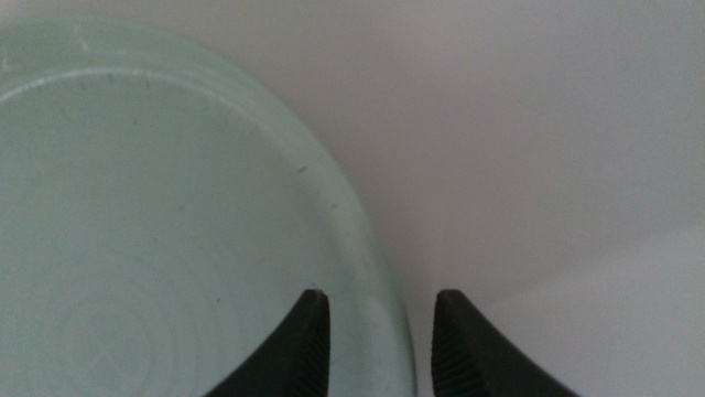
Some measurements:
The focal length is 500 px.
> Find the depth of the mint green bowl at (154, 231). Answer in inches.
5.7 in
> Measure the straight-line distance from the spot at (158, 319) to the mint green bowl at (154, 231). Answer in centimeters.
2.6 cm
